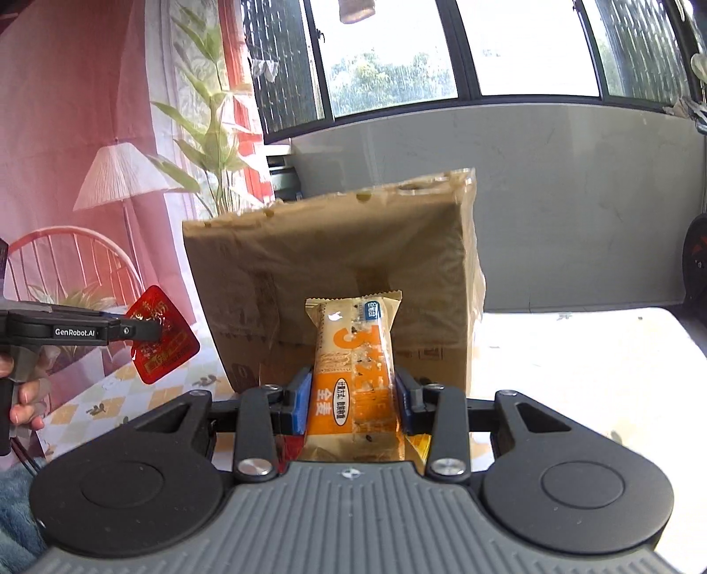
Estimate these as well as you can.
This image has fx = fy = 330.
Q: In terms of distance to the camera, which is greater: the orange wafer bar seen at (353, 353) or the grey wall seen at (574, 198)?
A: the grey wall
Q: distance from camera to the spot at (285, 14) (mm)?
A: It's about 1416 mm away.
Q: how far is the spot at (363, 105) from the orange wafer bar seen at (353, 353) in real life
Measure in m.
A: The distance is about 1.687 m.
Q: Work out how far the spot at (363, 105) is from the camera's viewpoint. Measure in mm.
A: Maybe 1506 mm.
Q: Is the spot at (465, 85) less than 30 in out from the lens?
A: No.
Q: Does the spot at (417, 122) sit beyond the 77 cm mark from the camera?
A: Yes.
